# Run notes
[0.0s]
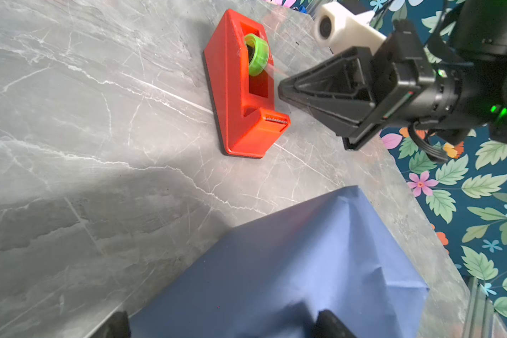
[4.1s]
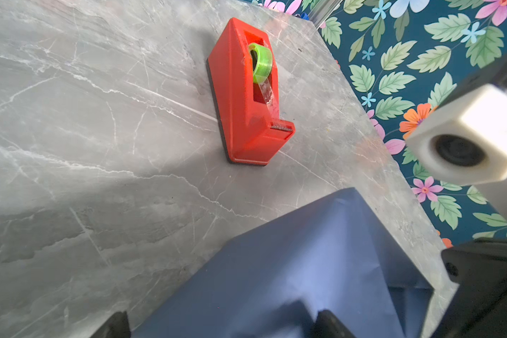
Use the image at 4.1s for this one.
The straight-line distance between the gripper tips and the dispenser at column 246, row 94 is 226 mm.
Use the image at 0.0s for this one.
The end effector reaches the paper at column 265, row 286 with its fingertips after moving 18 mm to the right, 12 mm up and 7 mm forward.
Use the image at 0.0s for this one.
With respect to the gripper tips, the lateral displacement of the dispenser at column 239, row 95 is 21 mm to the right.
